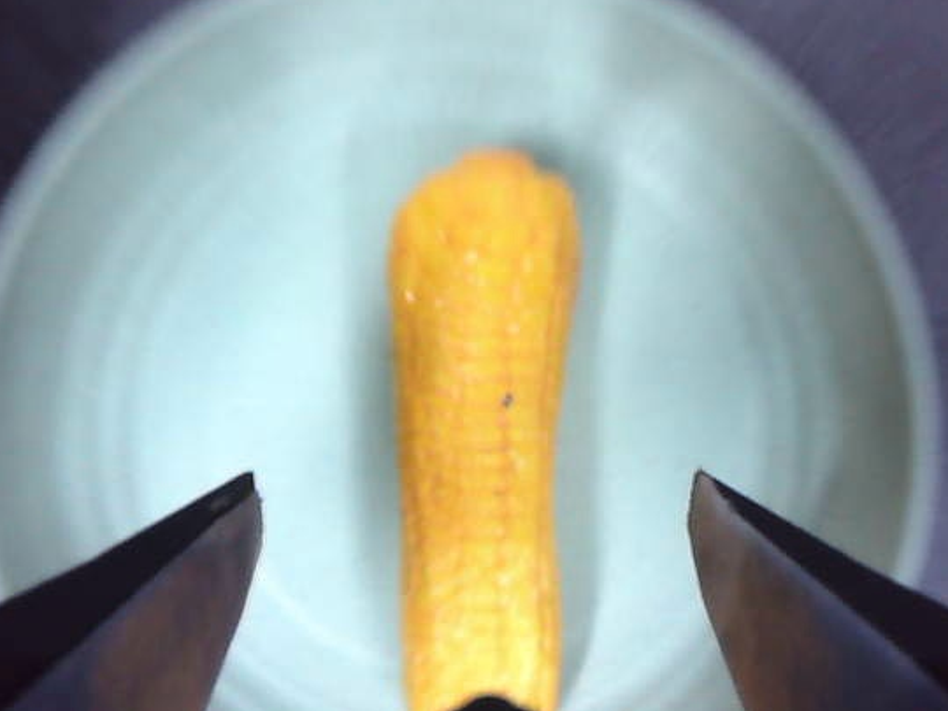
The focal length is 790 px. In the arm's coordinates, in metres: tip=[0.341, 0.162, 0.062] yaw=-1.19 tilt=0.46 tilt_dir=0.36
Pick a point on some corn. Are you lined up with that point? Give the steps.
Corn: at (474, 511)
Going straight down, the gripper lands at: (474, 481)
Gap right in the picture ≈ 0.000 m
Gap up in the picture ≈ -0.006 m
Picture right, in the arm's axes = (cos(yaw), sin(yaw)) = (cos(-1.19), sin(-1.19)) = (0.372, -0.928)
Picture up, in the arm's axes = (-sin(yaw), cos(yaw)) = (0.928, 0.372)
Move = gap right × picture right + gap up × picture up = 0.000 × (0.372, -0.928) + (-0.006) × (0.928, 0.372) = (-0.006, -0.002) m
New position = tip + move = (0.341, 0.162) + (-0.006, -0.002) = (0.335, 0.160) m
Length of the move = √((-0.006)² + (-0.002)²) = 0.006 m
Lined up (within 0.02 m)? 0.006 < 0.02, so yes
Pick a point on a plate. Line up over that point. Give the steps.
Plate: at (132, 323)
Going straight down, the gripper lands at: (474, 481)
Gap right in the picture ≈ -0.082 m
Gap up in the picture ≈ 0.033 m
Picture right, in the arm's axes = (cos(yaw), sin(yaw)) = (cos(-1.19), sin(-1.19)) = (0.372, -0.928)
Picture up, in the arm's axes = (-sin(yaw), cos(yaw)) = (0.928, 0.372)
Move = gap right × picture right + gap up × picture up = -0.082 × (0.372, -0.928) + 0.033 × (0.928, 0.372) = (0.000, 0.088) m
New position = tip + move = (0.341, 0.162) + (0.000, 0.088) = (0.341, 0.250) m
Length of the move = √(0.000² + 0.088²) = 0.088 m
Already lined up (within 0.02 m)? 0.088 ≥ 0.02, so no
